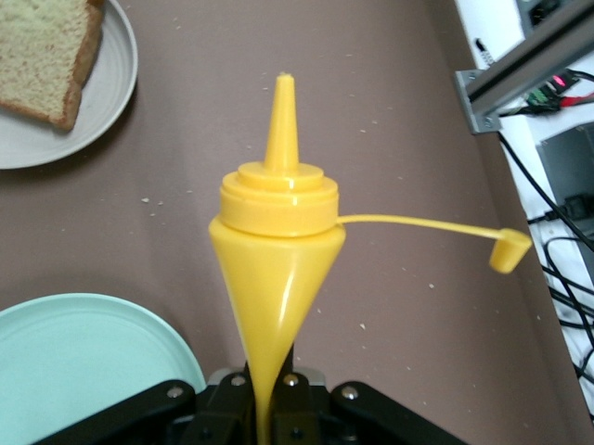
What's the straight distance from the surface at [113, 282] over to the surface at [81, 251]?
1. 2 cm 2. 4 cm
2
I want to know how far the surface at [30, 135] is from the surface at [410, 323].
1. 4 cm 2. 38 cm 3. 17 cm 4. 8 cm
2
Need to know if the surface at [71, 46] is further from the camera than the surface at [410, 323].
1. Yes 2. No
2
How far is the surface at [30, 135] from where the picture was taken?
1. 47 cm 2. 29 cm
2
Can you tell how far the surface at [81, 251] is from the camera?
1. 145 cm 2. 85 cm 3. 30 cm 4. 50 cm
3
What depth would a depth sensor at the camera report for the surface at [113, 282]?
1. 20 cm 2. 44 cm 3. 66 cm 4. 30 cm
4
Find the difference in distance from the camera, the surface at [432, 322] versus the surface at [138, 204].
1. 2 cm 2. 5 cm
2
